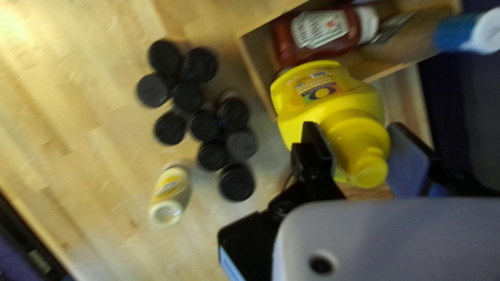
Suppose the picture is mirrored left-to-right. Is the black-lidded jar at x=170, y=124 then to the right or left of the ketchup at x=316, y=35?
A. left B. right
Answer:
B
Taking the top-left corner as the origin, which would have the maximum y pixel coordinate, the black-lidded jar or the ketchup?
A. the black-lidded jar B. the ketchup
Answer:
A
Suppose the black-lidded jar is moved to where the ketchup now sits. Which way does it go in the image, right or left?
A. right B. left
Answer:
A
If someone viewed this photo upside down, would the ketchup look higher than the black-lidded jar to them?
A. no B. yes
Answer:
A
